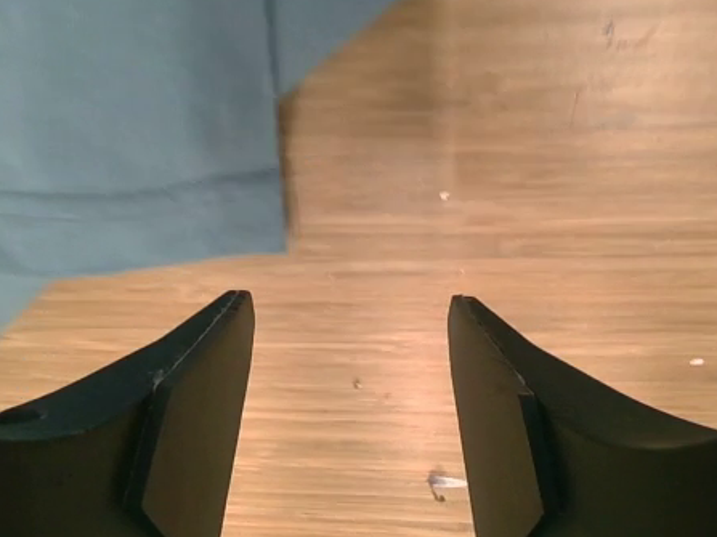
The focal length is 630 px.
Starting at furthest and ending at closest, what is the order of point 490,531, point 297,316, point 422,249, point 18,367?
point 18,367
point 297,316
point 422,249
point 490,531

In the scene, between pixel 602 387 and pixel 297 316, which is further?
pixel 297 316

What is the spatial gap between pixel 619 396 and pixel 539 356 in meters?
0.017

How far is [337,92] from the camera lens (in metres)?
0.162

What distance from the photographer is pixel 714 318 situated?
19.2cm

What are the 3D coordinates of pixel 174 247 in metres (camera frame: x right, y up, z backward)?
(-0.058, 0.007, -0.196)

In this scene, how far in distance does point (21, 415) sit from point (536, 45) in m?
0.133

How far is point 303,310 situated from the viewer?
0.679 ft

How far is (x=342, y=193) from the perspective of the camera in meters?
0.179

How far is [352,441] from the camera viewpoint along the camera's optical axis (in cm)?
24.3

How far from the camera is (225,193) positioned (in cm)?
18.3

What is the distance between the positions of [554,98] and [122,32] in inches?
4.39

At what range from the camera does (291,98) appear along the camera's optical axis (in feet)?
0.538

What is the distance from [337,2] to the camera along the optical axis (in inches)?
5.83

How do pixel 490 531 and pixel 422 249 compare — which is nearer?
pixel 490 531

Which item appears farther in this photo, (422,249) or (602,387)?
(422,249)

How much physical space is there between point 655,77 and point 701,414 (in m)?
0.125

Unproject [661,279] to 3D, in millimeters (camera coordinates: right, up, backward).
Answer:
(90, -3, -186)

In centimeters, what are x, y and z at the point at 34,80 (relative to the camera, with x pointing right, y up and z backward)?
(-8.8, 5.1, -16.7)

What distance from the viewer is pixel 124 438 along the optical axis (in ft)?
0.230

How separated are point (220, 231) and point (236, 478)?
0.404ft

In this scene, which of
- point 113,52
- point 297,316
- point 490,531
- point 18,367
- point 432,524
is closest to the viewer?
point 490,531

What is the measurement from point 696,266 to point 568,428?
0.451ft
